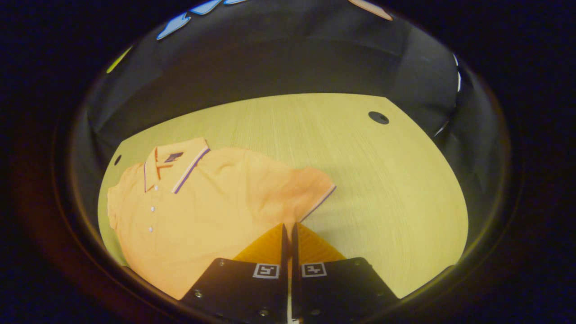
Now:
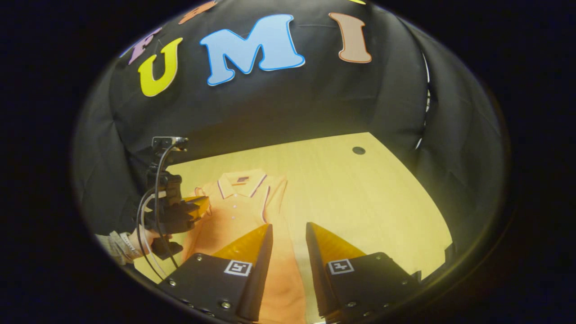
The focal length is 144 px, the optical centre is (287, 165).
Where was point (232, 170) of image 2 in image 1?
[167, 142]
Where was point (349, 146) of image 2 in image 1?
[363, 109]
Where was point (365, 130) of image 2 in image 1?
[384, 95]
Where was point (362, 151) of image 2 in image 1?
[383, 119]
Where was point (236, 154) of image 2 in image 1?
[184, 118]
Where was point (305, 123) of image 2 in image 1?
[289, 67]
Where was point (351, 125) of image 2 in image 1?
[363, 82]
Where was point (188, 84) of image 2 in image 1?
out of view
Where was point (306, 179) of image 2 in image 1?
[275, 163]
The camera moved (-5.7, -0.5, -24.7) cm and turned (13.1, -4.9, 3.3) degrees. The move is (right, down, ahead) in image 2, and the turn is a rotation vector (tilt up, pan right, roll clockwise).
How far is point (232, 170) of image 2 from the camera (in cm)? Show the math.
Same point in image 1: (167, 142)
Lens distortion: too large to triangulate
Depth by eye ≈ 55.0 cm
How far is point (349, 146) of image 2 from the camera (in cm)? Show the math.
Same point in image 1: (363, 109)
Lens distortion: too large to triangulate
Depth by eye ≈ 56.5 cm
